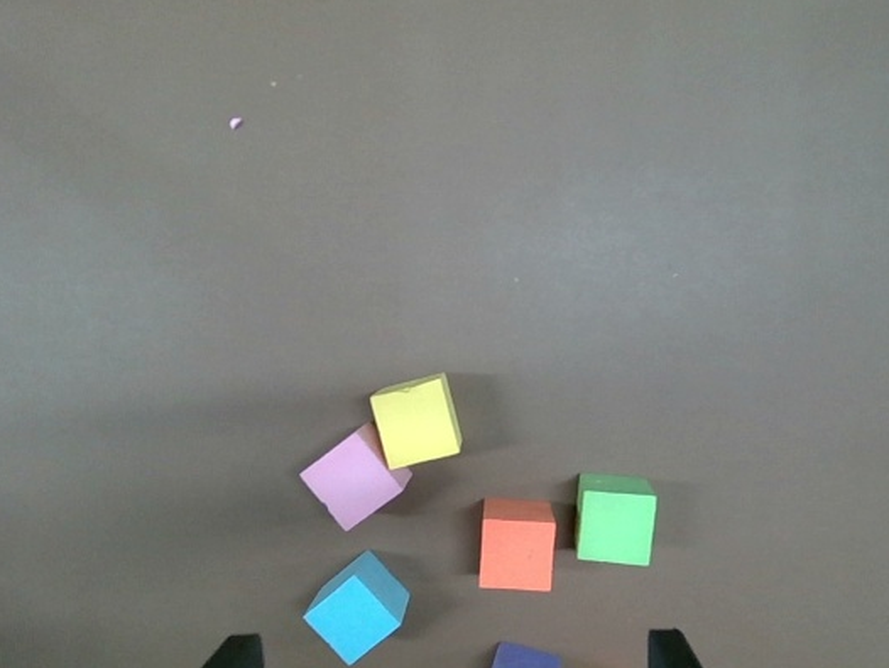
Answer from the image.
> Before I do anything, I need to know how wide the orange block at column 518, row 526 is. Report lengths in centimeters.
5.8
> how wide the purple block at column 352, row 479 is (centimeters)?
6.2
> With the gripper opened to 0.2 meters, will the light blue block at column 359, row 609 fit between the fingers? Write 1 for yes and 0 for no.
1
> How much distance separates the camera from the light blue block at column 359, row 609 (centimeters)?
54.2
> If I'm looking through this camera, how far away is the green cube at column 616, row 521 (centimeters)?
53.8
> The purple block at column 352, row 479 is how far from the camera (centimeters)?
53.0
